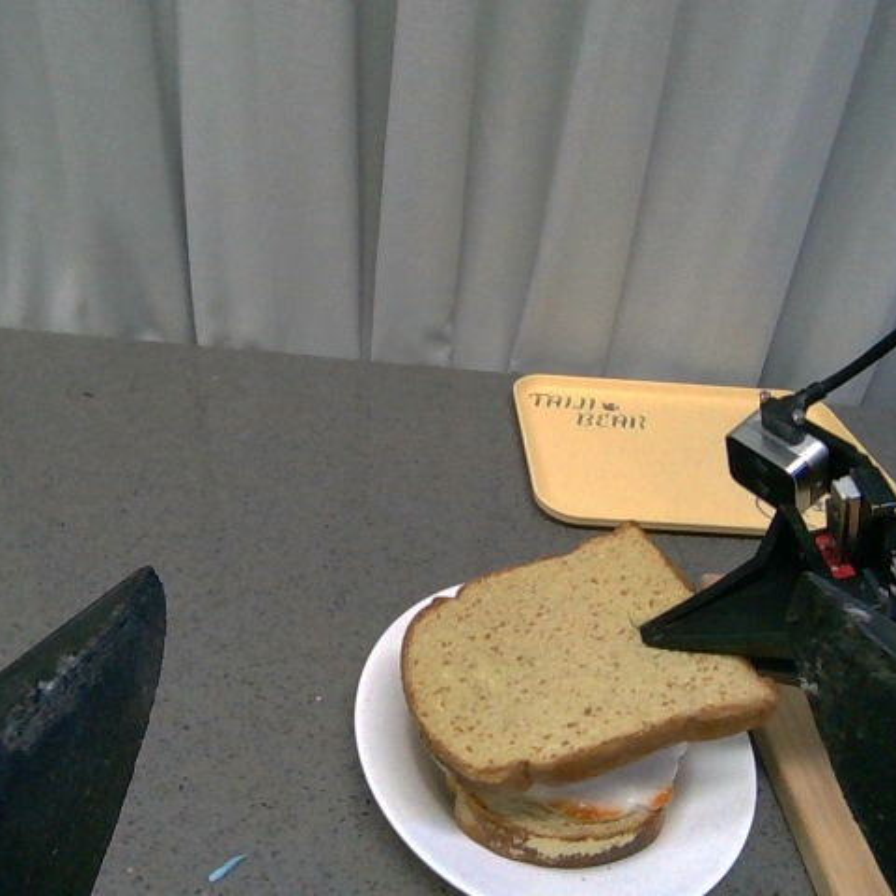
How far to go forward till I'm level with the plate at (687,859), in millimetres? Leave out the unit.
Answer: 113
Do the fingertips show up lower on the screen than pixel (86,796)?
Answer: no
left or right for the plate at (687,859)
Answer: right
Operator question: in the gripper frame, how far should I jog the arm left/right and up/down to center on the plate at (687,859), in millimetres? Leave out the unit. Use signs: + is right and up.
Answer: 115, -241
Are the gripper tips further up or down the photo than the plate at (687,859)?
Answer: up
